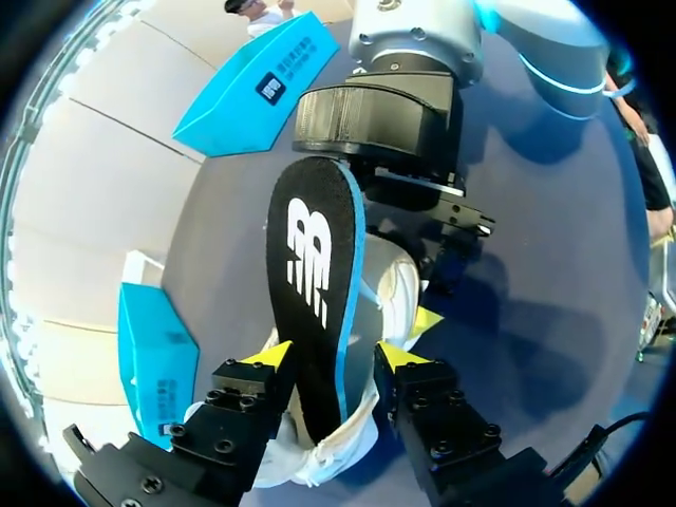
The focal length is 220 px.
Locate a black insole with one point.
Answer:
(312, 254)

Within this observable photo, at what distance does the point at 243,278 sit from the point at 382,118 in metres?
0.313

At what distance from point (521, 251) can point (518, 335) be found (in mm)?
79

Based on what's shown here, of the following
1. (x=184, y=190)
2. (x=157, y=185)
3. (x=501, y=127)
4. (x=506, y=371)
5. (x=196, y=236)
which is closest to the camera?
(x=506, y=371)

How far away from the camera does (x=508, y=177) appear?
17.5cm

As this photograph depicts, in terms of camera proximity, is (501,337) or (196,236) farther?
(196,236)

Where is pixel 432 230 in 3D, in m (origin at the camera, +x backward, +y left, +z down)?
(-0.209, -0.097, -0.028)

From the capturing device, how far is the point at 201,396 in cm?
33.8

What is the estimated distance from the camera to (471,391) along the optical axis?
0.508 feet

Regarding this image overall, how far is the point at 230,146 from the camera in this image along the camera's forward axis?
390 mm

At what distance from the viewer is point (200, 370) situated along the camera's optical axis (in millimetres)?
349

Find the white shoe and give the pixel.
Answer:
(397,280)

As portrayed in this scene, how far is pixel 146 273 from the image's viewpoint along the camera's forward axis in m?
1.091

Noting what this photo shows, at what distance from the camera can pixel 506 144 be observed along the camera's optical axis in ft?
0.586

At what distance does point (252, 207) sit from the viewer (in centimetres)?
35.0

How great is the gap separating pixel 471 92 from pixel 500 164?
0.443ft

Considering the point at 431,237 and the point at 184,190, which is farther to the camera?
the point at 184,190

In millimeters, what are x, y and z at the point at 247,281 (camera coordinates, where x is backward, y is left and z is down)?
(-318, 134, 35)

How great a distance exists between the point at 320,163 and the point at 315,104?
0.087 feet
